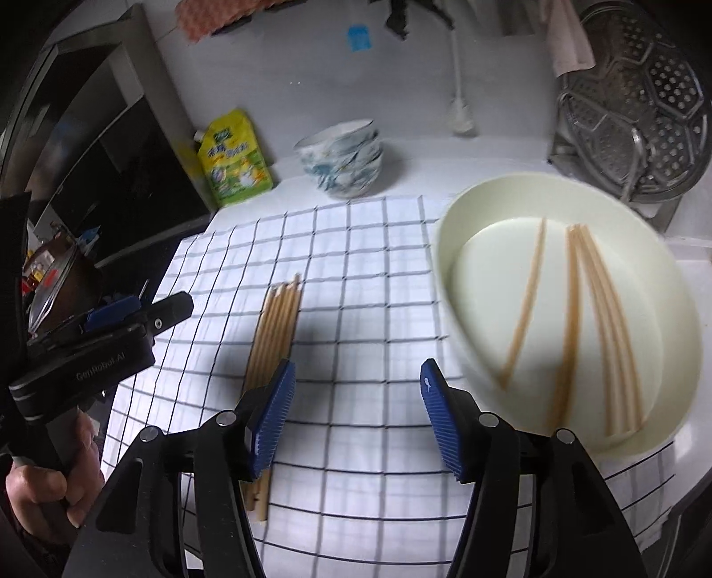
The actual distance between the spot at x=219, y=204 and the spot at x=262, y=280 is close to 28.6 centimeters.
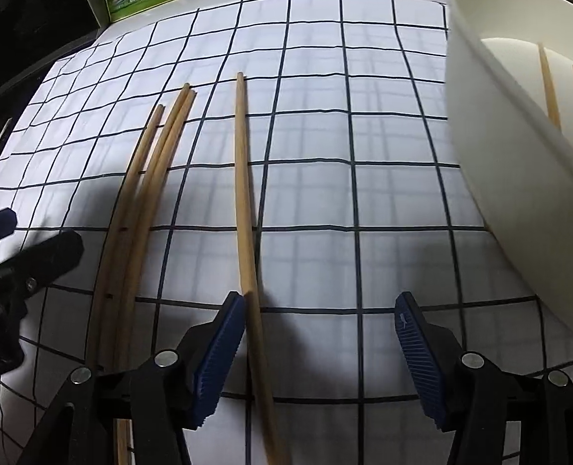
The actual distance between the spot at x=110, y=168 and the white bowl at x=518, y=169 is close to 22.7 centimeters.
